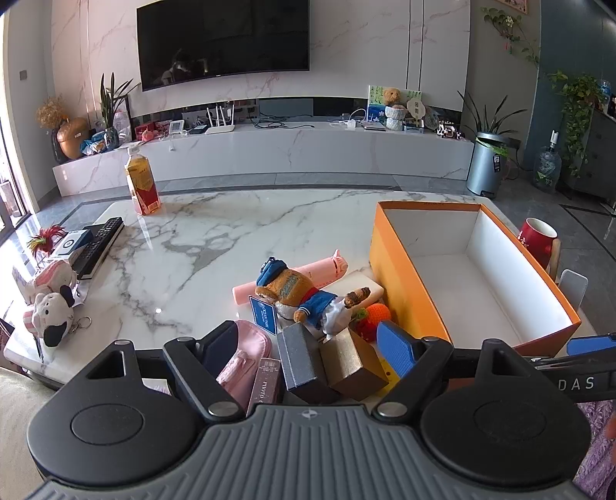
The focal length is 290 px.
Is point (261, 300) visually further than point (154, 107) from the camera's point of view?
No

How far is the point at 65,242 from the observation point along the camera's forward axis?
49.3cm

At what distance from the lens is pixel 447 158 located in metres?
1.843

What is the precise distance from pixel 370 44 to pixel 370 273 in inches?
73.24

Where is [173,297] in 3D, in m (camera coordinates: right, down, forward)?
(-0.227, 0.067, 0.442)

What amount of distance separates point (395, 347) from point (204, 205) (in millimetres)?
680

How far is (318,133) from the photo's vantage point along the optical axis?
1.751m

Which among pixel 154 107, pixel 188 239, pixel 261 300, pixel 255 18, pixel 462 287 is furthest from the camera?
pixel 154 107

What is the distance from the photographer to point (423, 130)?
1811 mm

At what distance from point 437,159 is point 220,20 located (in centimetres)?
181.1

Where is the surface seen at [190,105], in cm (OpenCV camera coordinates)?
(-87.4, -112.6, 178.4)

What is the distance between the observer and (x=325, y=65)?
1656mm

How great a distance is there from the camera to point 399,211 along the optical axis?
46.2 cm

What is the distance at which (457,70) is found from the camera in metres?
1.616

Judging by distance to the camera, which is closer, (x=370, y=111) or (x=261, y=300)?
(x=261, y=300)

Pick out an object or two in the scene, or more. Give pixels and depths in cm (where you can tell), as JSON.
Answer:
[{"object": "white slab", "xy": [347, 287]}, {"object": "bottle", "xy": [141, 184], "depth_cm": 61.6}, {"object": "remote", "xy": [98, 245], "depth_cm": 51.2}, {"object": "pink tube", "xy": [325, 271], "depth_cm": 43.9}, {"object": "pink pouch", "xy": [246, 346], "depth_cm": 33.4}, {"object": "grey case", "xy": [298, 358], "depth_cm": 27.7}]

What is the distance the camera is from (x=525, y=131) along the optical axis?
1866mm

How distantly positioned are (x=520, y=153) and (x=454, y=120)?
0.837m
